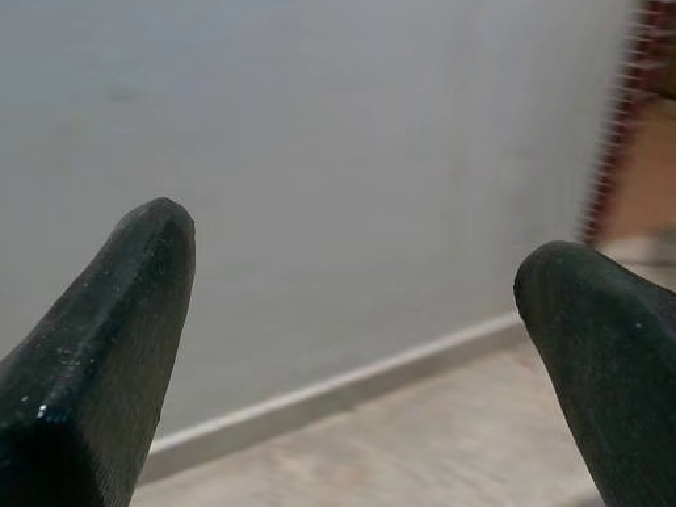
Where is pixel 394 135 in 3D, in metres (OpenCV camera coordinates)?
(0.083, -0.173, 0.780)

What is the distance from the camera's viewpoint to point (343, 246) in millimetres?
838

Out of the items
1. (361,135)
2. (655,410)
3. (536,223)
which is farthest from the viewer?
(536,223)

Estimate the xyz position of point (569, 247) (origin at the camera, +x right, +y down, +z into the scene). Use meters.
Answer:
(0.041, -0.001, 0.095)

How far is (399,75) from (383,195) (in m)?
0.18

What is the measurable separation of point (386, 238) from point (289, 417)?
0.39 m

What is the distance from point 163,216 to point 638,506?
81 millimetres

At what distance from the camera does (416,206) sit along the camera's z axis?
852 mm

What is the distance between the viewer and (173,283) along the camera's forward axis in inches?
3.31

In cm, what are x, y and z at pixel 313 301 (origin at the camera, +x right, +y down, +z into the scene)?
(-4.0, 7.8, 87.2)

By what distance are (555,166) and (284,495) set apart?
73.2cm

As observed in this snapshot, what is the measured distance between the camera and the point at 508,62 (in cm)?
79.4

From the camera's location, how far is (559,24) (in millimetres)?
800

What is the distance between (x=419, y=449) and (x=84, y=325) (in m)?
0.99

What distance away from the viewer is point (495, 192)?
89.9cm

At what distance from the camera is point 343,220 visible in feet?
2.67

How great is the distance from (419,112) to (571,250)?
72.0 cm

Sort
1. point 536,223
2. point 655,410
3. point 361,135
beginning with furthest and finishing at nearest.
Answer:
point 536,223 > point 361,135 > point 655,410

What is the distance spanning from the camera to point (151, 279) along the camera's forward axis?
0.07 metres

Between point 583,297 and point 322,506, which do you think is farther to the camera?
point 322,506

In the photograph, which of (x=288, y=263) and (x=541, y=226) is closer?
(x=288, y=263)

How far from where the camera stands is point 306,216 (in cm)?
78.8

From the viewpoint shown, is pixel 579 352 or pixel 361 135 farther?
pixel 361 135
